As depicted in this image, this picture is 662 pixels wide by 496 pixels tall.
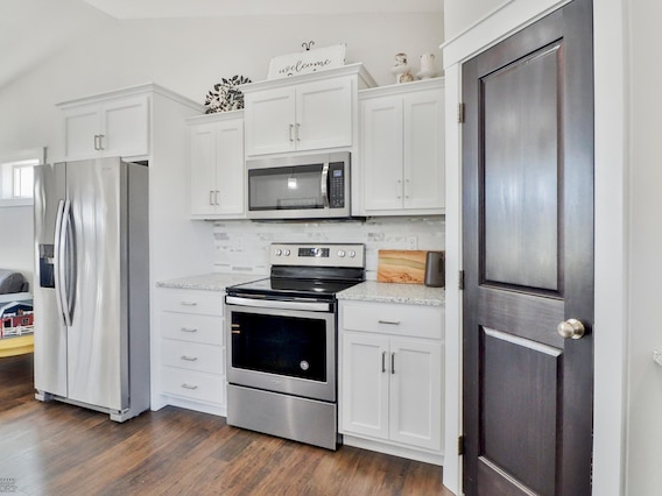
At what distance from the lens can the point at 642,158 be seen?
1.11 m

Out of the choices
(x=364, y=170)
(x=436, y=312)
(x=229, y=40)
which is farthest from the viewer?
(x=229, y=40)

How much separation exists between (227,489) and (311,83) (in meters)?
2.40

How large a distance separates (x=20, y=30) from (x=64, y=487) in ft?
13.1

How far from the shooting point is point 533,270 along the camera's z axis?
1.44 m

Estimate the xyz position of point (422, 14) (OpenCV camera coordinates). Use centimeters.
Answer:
(63, -162, 264)

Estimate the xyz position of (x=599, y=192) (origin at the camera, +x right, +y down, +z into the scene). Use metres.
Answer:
(0.84, -0.17, 1.20)

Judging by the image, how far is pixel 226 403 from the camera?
2.49 m

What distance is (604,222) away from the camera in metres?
1.19

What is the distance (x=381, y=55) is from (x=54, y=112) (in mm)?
3660

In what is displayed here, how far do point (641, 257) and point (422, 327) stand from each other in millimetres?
1053

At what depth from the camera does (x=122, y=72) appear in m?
3.64

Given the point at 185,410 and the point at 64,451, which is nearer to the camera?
the point at 64,451

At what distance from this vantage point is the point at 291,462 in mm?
2063

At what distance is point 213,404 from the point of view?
101 inches

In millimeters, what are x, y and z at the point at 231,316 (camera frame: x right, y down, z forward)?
(-647, 442, 2430)

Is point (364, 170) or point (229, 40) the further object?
point (229, 40)

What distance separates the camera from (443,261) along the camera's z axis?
2.36 metres

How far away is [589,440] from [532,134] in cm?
108

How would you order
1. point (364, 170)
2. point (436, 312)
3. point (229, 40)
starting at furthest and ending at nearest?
point (229, 40), point (364, 170), point (436, 312)

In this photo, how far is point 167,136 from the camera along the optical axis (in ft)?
9.03

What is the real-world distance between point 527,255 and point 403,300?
2.36 ft

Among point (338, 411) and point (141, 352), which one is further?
point (141, 352)
